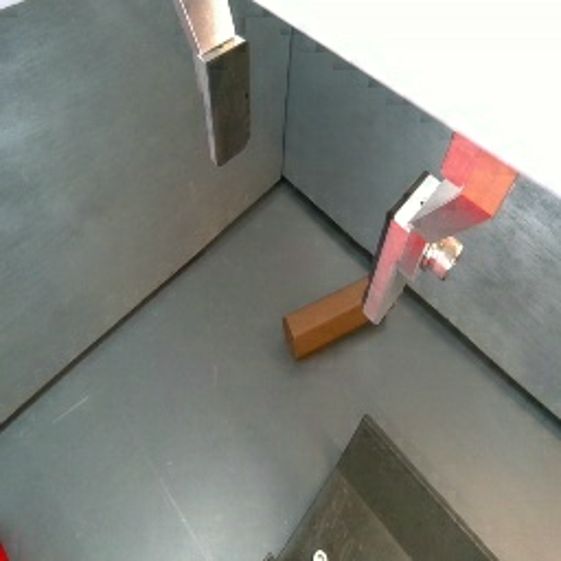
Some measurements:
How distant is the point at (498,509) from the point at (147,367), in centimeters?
29.5 cm
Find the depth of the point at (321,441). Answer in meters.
0.278 m
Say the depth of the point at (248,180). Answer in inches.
15.1 in
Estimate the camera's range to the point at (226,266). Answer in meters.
0.360 m
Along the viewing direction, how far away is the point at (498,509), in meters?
0.255 m
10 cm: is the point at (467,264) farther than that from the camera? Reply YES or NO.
YES
